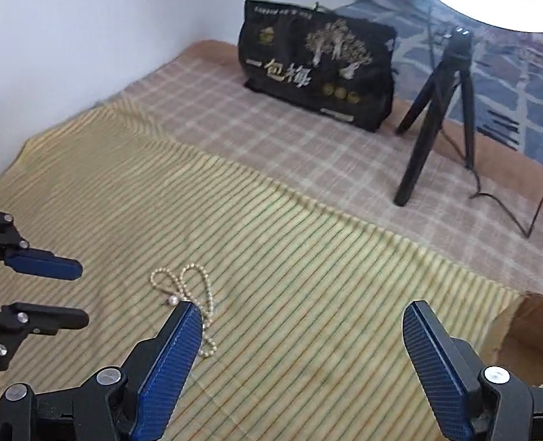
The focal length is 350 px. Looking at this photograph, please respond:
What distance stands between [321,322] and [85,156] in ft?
1.226

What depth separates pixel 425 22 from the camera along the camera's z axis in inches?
33.08

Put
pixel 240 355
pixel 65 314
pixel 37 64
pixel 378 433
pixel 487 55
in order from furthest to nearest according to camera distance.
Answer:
1. pixel 487 55
2. pixel 37 64
3. pixel 240 355
4. pixel 378 433
5. pixel 65 314

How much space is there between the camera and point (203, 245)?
13.13 inches

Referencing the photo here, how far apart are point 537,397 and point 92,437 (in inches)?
4.04

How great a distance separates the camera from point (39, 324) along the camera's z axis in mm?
174

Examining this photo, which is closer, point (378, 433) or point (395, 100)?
point (378, 433)

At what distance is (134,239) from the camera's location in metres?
0.337

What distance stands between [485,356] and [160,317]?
0.872 ft

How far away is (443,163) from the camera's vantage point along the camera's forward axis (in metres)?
0.403

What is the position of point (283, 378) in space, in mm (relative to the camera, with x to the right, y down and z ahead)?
(8, 122, 249)

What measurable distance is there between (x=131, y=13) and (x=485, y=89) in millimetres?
695

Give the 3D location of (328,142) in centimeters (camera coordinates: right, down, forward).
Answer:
(7.2, -10.0, 43.2)

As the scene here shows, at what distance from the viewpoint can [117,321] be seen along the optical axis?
0.282m

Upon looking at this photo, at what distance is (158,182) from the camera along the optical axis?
0.389 m

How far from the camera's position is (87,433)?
0.183 ft

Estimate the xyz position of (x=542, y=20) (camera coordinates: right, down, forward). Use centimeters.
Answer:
(22.6, -17.2, 19.0)

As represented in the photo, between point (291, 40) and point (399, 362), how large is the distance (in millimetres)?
415

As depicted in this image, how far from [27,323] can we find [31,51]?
1.393 ft

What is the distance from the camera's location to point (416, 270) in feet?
0.993

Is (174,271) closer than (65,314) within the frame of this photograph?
No

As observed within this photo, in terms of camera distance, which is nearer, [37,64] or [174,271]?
[174,271]

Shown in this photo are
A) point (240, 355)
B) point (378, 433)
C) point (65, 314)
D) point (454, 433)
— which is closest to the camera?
point (454, 433)
